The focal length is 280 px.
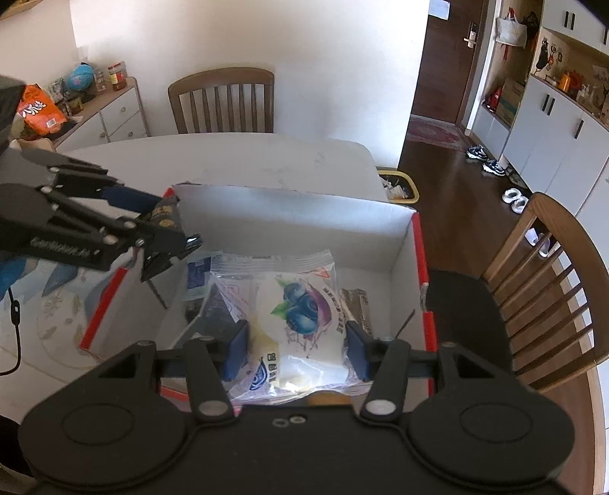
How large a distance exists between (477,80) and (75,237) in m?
3.188

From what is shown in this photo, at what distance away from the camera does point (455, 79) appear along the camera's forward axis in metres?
2.118

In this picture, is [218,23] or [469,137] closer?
[218,23]

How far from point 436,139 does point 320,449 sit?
9.143ft

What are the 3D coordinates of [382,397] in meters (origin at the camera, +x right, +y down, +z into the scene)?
(0.020, 0.033, 0.060)

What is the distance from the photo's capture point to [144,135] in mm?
1204

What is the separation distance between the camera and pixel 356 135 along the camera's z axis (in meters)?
1.227

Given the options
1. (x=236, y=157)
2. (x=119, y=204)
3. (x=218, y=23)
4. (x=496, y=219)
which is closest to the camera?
(x=119, y=204)

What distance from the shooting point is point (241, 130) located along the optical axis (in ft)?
3.895

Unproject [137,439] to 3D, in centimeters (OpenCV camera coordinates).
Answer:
(-3.1, 3.5, 4.0)

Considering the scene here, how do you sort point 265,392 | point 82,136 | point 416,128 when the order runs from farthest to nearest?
point 416,128 > point 82,136 > point 265,392

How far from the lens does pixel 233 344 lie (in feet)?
0.344

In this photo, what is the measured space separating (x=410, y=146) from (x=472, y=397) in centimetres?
248.5

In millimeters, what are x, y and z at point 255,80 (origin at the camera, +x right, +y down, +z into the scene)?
(-173, -736, 990)

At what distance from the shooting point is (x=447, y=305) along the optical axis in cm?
68.9

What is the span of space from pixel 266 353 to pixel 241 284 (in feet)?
0.150

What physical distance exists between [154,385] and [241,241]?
298 mm

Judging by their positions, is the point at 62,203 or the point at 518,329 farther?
the point at 518,329

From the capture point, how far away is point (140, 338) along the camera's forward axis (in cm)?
25.5

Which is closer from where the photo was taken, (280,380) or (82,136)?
(280,380)

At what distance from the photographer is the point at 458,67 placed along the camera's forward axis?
201.6cm

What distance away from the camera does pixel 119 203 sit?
193 mm

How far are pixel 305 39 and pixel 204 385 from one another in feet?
4.071
